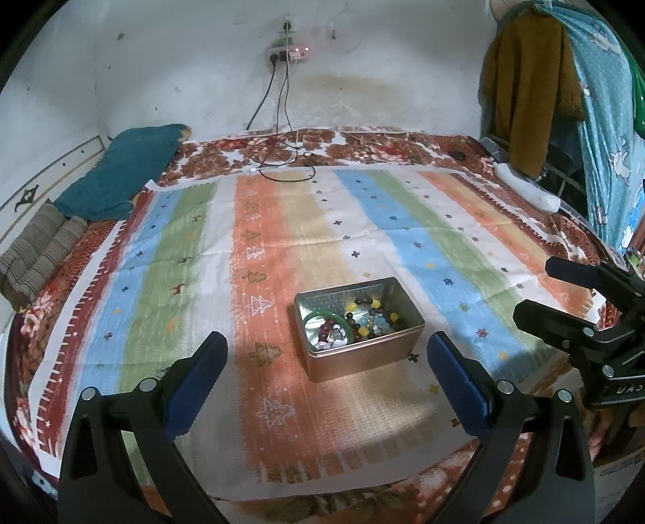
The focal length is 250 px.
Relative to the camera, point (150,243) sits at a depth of 46.1 cm.
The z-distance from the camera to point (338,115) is 100.9 cm.
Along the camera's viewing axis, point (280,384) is 26.5 cm out.
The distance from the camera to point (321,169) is 80.2 cm.
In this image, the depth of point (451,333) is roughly 32.9 cm.
